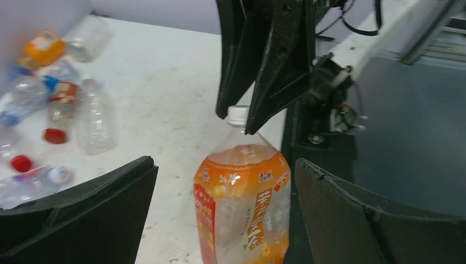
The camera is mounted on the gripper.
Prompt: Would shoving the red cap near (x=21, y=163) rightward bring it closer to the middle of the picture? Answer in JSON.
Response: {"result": "yes"}

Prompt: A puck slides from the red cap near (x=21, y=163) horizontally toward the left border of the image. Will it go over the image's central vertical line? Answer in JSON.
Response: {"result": "no"}

